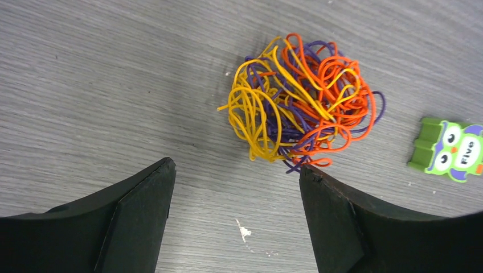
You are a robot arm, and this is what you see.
Q1. Is the green owl block at x=448, y=143 located on the left relative to the gripper in this image? Yes or no?
A1. no

Q2. How far does the hand have to reach forward to get level with the green owl block at x=448, y=143?
A2. around 2.0 in

